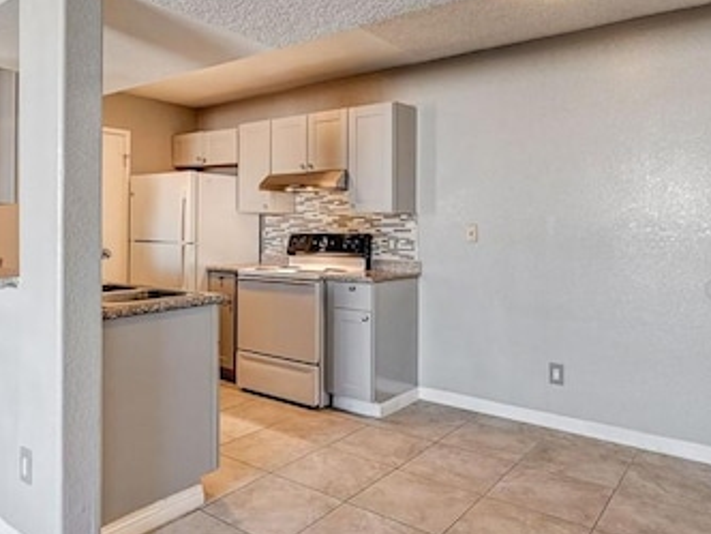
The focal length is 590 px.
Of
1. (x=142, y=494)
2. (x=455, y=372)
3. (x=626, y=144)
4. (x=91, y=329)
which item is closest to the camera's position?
(x=91, y=329)

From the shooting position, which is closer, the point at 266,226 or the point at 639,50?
the point at 639,50

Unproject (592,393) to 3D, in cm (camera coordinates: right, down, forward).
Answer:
(136, 72, 362)

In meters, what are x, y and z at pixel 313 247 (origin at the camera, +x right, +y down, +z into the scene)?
(-0.35, -0.17, 4.65)

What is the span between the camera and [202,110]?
5.67 meters

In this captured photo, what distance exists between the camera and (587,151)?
3552 millimetres

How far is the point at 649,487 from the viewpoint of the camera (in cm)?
296

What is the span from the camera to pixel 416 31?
3.39m

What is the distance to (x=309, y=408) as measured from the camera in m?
4.01

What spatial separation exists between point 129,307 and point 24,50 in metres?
1.03

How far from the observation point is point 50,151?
1910 millimetres

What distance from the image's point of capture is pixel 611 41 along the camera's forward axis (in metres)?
3.45

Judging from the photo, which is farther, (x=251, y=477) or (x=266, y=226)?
(x=266, y=226)

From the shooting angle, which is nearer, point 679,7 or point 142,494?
point 142,494

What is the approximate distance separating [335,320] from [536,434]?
4.58 feet

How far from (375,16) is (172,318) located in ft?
4.96

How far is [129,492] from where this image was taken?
90.2 inches

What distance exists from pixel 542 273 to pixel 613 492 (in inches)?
51.8

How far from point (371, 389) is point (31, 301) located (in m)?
2.30

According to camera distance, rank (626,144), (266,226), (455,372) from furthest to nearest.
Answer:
(266,226)
(455,372)
(626,144)

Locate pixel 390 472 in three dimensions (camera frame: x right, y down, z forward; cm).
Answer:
(16, 101, 301)

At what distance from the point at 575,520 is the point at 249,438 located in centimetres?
172

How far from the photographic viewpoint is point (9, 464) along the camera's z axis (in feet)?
7.08
